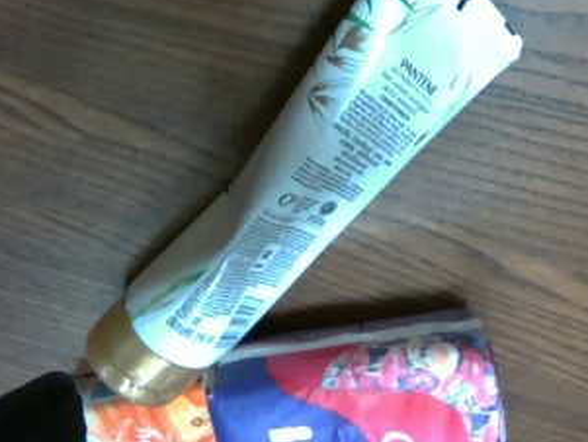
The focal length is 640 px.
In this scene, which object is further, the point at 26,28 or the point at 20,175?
the point at 20,175

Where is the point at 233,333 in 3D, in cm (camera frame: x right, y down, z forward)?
(-2.3, 4.5, 26.8)

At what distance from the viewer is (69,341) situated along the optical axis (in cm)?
32.1

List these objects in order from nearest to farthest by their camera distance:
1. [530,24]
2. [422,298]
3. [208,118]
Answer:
[530,24] → [208,118] → [422,298]

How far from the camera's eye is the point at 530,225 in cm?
28.1

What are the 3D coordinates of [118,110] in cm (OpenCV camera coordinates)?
(-7.1, -4.6, 27.6)

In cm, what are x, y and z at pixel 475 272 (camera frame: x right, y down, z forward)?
(8.6, 2.5, 29.2)

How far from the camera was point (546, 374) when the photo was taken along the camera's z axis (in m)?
0.31

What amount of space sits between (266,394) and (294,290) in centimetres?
5.5

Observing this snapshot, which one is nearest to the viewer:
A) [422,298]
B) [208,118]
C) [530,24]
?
[530,24]

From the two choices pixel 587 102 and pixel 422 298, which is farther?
pixel 422 298

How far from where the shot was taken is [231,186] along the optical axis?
10.66 inches

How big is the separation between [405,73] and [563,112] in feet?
0.28

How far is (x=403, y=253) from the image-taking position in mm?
291

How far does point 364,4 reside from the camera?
8.51 inches

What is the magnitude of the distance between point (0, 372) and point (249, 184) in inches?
6.66

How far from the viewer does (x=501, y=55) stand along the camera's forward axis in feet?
0.80

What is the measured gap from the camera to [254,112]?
27.1 cm

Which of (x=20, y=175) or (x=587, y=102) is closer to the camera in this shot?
(x=587, y=102)

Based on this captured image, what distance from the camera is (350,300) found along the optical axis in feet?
0.99

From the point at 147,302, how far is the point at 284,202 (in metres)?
0.07

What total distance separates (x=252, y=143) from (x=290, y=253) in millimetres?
50

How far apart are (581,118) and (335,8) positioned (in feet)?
0.38
